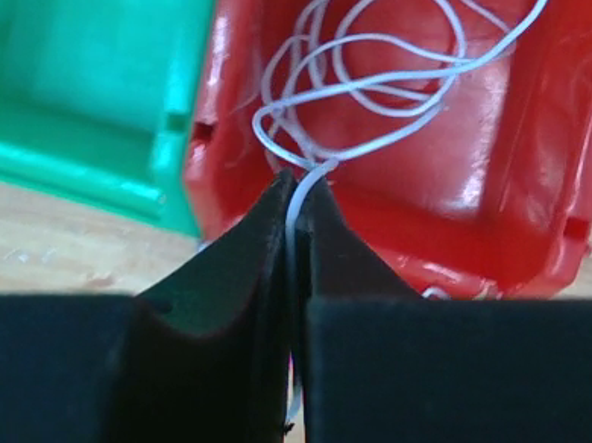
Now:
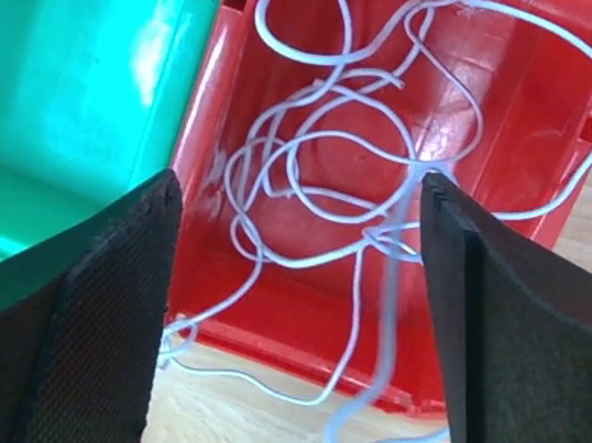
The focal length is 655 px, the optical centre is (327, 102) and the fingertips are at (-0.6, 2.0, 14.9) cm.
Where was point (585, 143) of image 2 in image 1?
out of view
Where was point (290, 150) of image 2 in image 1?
[335, 49]
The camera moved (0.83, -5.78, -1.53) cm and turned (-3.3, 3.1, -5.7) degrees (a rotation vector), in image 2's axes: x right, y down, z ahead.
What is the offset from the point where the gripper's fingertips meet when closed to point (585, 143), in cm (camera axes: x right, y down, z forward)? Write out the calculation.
Match in image 1: out of view, so can't triangulate
Depth ≈ 19.0 cm
Right of the camera = (x - centre x) × depth / focal length = (585 - 327) × 19.0 / 655 = 7.5 cm
Down from the camera = (y - centre y) × depth / focal length = (143 - 102) × 19.0 / 655 = 1.2 cm
Offset = (right, down, depth) - fingertips = (7.5, 1.2, 19.0) - (-0.6, 2.0, 14.9) = (8.1, -0.8, 4.1) cm
Between the fingers? no
